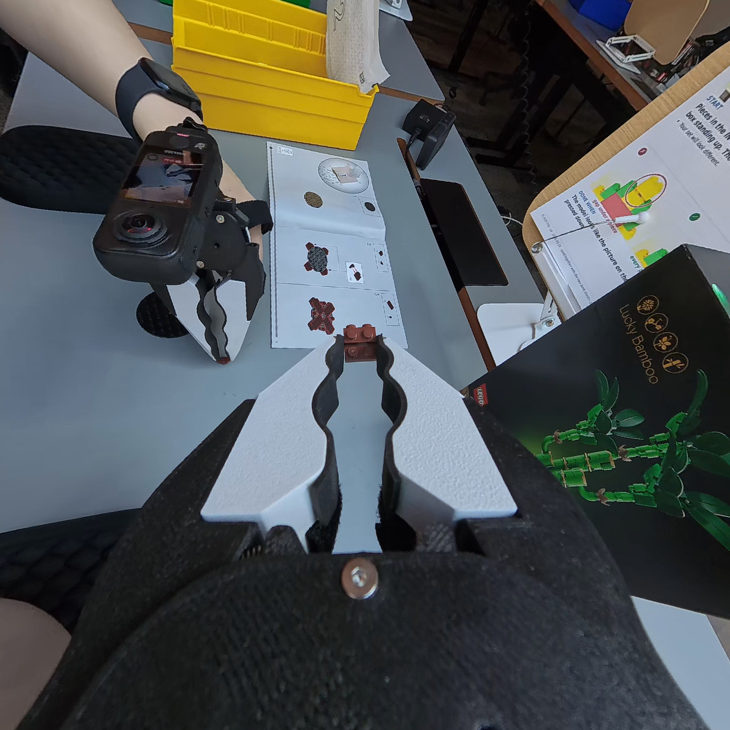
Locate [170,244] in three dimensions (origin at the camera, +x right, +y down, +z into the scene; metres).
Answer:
(-0.103, -0.064, 0.163)

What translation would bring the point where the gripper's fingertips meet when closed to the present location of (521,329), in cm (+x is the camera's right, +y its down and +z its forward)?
(25.2, -4.3, 33.5)

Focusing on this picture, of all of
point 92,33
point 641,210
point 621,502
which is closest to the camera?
point 621,502

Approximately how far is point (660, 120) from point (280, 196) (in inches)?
17.02

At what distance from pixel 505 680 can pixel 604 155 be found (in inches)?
17.76

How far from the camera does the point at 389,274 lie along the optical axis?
0.46 m

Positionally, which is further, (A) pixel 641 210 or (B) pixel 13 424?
(A) pixel 641 210

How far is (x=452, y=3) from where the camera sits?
348.4cm

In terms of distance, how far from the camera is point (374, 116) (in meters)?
0.64

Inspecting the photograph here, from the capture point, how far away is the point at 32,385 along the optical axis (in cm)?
28.2

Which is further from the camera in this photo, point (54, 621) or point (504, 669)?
point (54, 621)

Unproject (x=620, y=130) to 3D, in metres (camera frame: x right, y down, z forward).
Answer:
(0.262, -0.239, 0.313)

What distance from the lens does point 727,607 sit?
0.481ft

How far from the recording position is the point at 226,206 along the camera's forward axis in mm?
223

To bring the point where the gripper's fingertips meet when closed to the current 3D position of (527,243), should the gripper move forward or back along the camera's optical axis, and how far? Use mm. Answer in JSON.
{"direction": "forward", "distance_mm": 229}

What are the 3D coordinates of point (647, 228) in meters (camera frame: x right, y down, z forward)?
(0.268, -0.129, 0.290)

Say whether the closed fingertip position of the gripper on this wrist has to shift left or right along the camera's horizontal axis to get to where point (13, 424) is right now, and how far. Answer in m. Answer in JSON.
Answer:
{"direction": "left", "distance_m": 0.304}

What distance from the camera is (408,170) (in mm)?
589

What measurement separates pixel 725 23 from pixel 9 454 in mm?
2938

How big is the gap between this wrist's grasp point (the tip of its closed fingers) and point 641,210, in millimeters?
332

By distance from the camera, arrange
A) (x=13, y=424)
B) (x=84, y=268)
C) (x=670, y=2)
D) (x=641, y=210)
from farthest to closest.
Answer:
1. (x=670, y=2)
2. (x=84, y=268)
3. (x=641, y=210)
4. (x=13, y=424)

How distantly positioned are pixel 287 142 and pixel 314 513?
63.2cm

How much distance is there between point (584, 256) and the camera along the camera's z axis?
325 millimetres

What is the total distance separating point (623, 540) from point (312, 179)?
1.886ft

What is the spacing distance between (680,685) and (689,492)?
36.6 centimetres

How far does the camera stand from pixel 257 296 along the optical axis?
0.907 feet

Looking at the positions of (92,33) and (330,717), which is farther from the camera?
(92,33)
